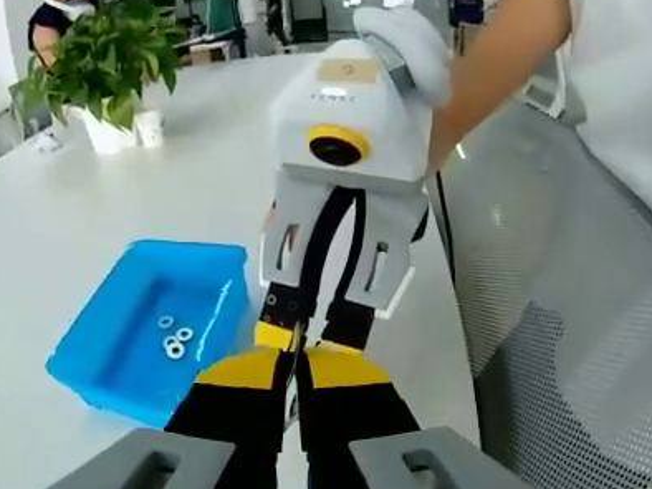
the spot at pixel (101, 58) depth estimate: 46.2 centimetres
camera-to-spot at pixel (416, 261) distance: 35.8 centimetres
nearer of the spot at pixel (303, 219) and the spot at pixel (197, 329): the spot at pixel (303, 219)
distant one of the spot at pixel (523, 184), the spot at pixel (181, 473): the spot at pixel (523, 184)
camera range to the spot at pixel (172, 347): 27.0 centimetres
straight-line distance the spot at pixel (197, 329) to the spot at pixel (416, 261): 22.4 centimetres
